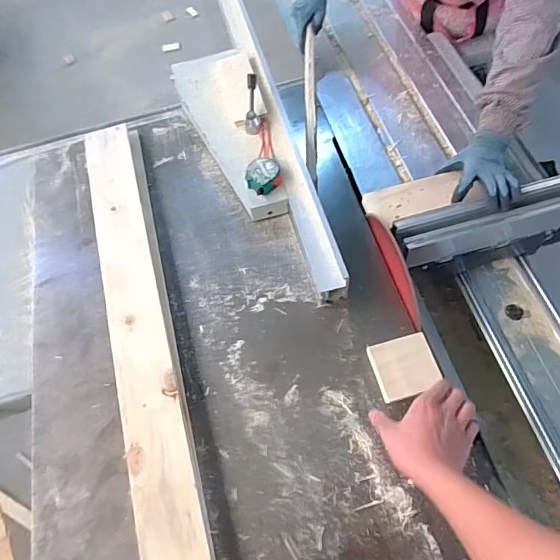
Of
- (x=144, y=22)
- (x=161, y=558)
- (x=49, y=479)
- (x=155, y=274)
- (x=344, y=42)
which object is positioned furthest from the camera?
(x=144, y=22)

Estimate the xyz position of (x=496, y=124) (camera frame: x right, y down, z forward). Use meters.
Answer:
(0.390, -0.281, 0.819)

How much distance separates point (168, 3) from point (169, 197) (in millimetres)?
1710

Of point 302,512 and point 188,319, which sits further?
point 188,319

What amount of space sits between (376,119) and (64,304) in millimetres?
727

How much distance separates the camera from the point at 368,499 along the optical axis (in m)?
0.64

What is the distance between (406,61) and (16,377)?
102.4 cm

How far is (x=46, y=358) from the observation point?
76.0 cm

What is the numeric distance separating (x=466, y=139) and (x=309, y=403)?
0.62 metres

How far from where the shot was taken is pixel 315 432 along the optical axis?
2.251 feet

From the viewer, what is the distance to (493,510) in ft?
1.38

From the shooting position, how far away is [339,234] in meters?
0.85

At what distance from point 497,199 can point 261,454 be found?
0.57 meters

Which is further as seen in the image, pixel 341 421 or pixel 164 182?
pixel 164 182

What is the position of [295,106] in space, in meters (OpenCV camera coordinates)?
(0.035, -0.399, 1.043)

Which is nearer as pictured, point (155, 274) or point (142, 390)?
point (142, 390)

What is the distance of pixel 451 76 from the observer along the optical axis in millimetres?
1013

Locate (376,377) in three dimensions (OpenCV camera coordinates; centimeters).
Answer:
(15.1, 15.2, 71.0)

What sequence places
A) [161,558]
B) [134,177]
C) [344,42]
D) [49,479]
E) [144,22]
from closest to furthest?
[161,558], [49,479], [134,177], [344,42], [144,22]

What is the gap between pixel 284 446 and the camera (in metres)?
0.68

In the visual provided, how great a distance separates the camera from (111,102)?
2.05 metres

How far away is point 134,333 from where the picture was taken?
730 mm

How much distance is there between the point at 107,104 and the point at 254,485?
6.262 ft
